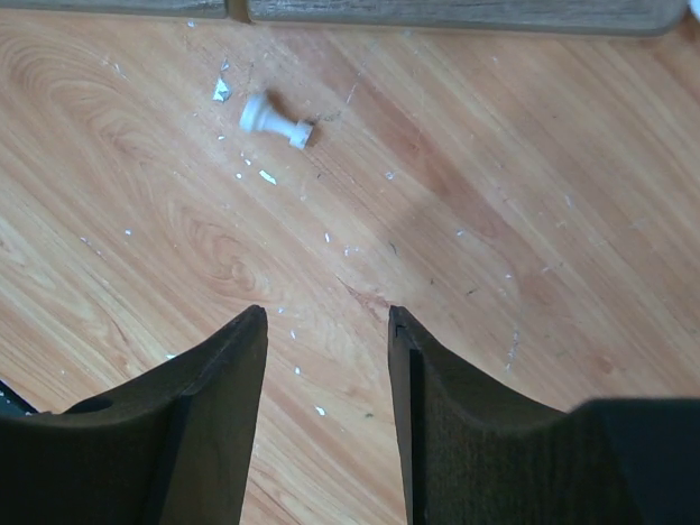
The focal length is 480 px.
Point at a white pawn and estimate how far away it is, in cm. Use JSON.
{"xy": [261, 118], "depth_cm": 20.8}
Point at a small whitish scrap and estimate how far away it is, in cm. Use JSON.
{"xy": [222, 92], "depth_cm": 20.7}
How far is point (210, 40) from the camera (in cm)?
20.1
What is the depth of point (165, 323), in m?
0.253
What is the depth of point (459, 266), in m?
0.217
